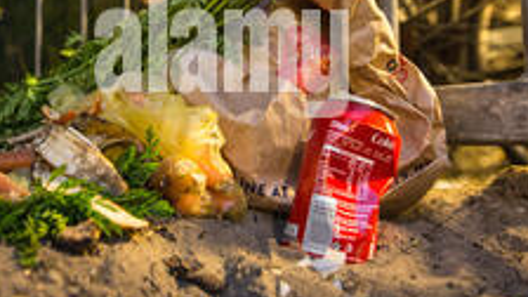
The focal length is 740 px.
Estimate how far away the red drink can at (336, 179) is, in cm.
50.1
